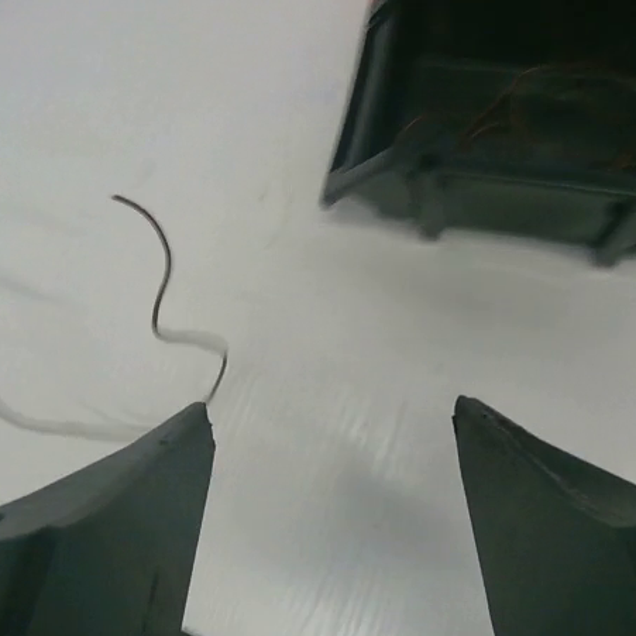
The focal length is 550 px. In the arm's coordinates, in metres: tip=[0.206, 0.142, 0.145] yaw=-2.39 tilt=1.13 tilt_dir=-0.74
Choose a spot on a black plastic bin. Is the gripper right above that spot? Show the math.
Black plastic bin: at (588, 123)
Where the gripper would land: (381, 443)
Error right in the image ≈ 0.112 m
Error up in the image ≈ 0.161 m
Image right, in the arm's axes = (cos(yaw), sin(yaw)) = (cos(-2.39), sin(-2.39)) = (-0.731, -0.683)
Image up, in the arm's axes = (-sin(yaw), cos(yaw)) = (0.683, -0.731)
Move = error right × image right + error up × image up = 0.112 × (-0.731, -0.683) + 0.161 × (0.683, -0.731) = (0.028, -0.194) m
Goal = tip + move = (0.206, 0.142) + (0.028, -0.194) = (0.234, -0.052) m
Distance to move = √(0.028² + (-0.194)²) = 0.196 m
Lined up (within 0.02 m)? 0.196 ≥ 0.02, so no
